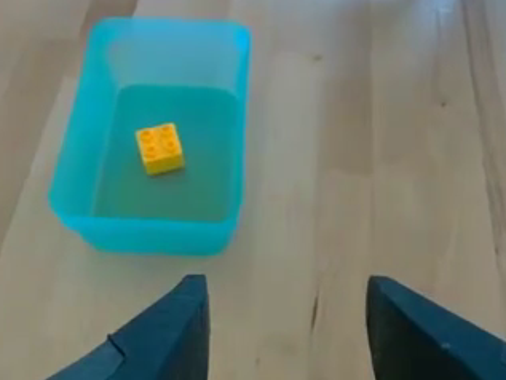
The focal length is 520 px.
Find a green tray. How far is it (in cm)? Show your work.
Position in the image: (195, 192)
Endpoints: (144, 253), (154, 20)
Apparent size = √((154 - 144)² + (253 - 20)²) = 233 px
True size ≈ 19.0 cm
Depth = focal length · true size / apparent size = 520 · 19.0 / 233 = 42.4 cm
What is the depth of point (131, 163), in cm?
43.6
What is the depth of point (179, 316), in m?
0.085
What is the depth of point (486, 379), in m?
0.064
